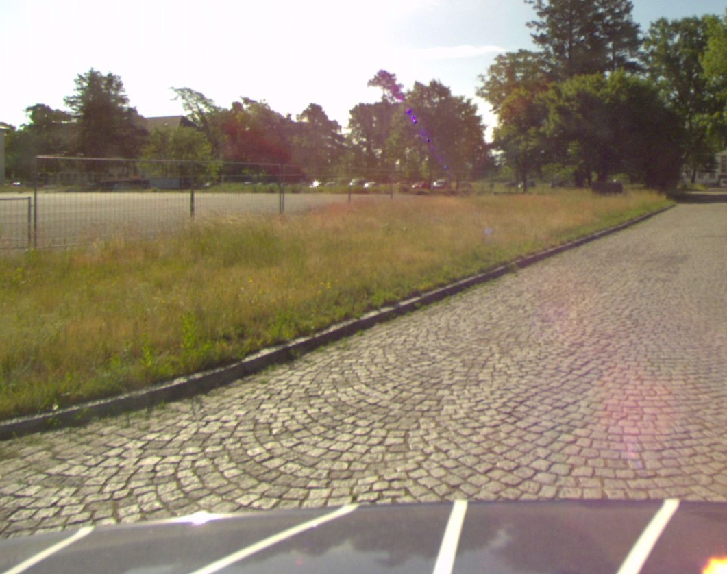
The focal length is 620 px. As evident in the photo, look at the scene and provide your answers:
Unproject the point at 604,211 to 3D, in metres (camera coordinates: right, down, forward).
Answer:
(10.16, -3.07, 24.51)

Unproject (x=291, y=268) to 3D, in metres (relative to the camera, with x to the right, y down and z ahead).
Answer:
(-1.04, -0.34, 10.40)

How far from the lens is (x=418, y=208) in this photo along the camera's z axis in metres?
18.4

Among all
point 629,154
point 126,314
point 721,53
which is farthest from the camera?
point 629,154

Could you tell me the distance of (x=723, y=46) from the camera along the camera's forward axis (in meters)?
42.2

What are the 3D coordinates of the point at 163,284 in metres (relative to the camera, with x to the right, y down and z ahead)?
(-2.69, -0.11, 9.46)

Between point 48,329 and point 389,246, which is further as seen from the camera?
point 389,246

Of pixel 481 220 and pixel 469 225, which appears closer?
pixel 469 225

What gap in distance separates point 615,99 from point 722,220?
1105 inches

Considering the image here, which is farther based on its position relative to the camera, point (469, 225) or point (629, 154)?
point (629, 154)

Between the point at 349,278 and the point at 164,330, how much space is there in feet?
10.1

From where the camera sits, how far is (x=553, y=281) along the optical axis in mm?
10708

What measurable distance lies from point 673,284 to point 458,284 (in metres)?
3.50

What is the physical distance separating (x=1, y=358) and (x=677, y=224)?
78.1 ft

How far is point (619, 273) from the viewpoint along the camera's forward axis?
10943 mm

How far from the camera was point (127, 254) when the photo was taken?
10.8m

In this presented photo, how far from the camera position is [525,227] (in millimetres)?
16869

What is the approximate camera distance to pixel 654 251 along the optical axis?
14.3m

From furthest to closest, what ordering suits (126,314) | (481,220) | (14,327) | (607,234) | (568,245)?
(607,234)
(481,220)
(568,245)
(126,314)
(14,327)

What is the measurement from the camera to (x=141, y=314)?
7.26m

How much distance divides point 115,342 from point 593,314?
536 cm

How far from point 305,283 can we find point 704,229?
57.8 feet

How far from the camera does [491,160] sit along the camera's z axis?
2273 inches
